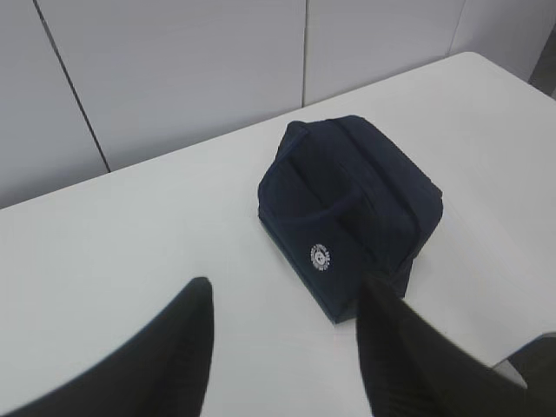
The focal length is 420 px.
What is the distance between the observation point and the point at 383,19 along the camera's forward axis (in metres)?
0.754

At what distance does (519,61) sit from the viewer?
1085mm

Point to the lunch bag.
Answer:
(352, 209)

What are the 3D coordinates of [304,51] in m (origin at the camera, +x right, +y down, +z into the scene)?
(0.038, -0.242, 0.715)

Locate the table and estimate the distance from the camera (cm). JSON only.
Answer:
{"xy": [131, 244], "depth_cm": 56.7}

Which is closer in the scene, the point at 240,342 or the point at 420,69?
the point at 240,342

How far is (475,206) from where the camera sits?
637 mm

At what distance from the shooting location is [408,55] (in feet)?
2.798

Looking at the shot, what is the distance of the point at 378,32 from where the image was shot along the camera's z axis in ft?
2.520

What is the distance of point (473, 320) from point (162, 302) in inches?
14.64

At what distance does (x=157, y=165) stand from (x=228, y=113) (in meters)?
0.151

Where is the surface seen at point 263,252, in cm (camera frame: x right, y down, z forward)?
(-2.4, 7.5, 56.4)

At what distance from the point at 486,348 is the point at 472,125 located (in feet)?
1.398

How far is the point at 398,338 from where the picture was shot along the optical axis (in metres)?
0.087

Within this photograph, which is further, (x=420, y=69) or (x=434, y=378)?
(x=420, y=69)

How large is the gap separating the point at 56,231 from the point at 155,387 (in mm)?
581

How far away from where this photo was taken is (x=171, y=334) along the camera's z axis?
0.282ft

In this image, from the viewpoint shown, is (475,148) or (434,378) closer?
(434,378)

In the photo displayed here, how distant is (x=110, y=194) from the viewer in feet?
2.053
